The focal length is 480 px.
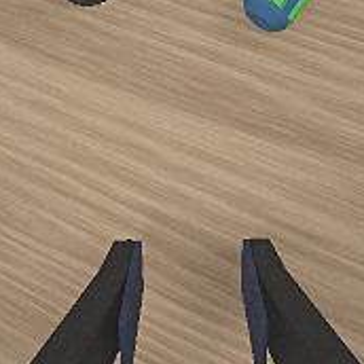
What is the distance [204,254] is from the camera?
0.560 ft

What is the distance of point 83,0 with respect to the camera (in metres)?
0.183

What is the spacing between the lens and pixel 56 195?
0.185 metres

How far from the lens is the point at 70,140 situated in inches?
7.29

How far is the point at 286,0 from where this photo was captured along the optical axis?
0.154m

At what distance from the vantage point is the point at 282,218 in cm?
16.6
